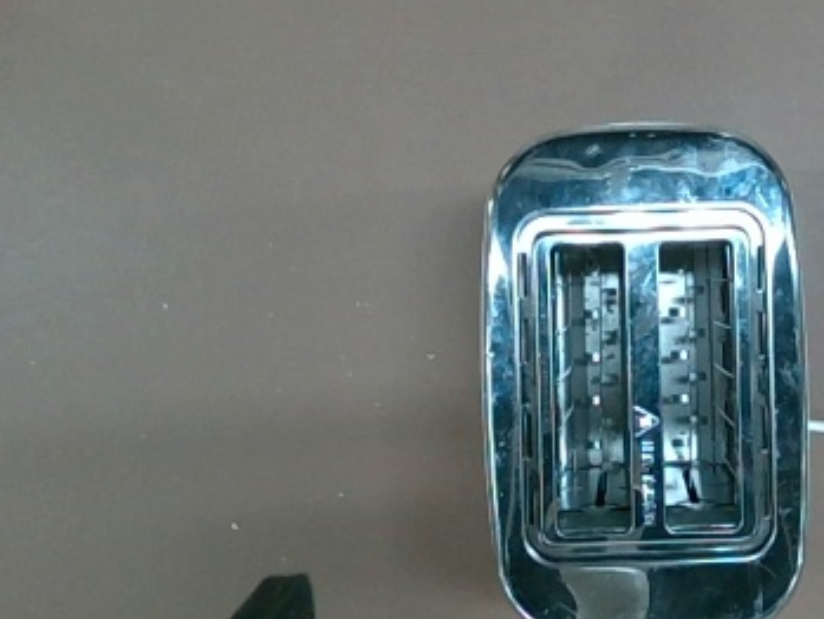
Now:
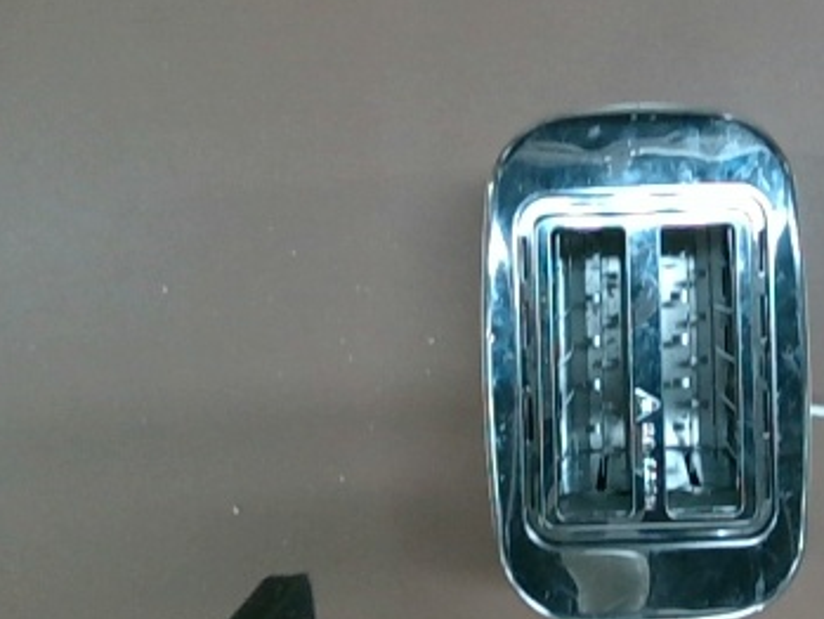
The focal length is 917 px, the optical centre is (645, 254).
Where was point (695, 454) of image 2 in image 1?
[694, 470]
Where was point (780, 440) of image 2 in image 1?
[778, 456]
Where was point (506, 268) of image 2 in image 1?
[505, 284]
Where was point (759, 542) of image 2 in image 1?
[757, 558]
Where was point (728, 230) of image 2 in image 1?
[726, 247]
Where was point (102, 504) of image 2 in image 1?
[101, 520]
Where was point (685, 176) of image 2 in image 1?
[684, 193]
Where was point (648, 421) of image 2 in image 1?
[646, 437]
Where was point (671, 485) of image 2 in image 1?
[670, 501]
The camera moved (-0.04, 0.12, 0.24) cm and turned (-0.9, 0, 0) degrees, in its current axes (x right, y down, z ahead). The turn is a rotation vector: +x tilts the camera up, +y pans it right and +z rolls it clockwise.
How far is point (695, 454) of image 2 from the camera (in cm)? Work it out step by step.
Same point in image 1: (694, 470)
Lens distortion: small
With the camera's turn undone = (694, 470) rotated by (0.9, 0, 0) degrees = (694, 455)
Disparity in x = 694 - 695 = -1 px, too small to triangulate
Estimated depth ≈ 49.1 cm
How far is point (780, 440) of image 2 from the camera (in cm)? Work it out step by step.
Same point in image 1: (778, 456)
Lens distortion: small
With the camera's turn undone = (778, 456) rotated by (0.9, 0, 0) degrees = (778, 441)
Disparity in x = 778 - 780 = -2 px, too small to triangulate
Estimated depth ≈ 43.8 cm
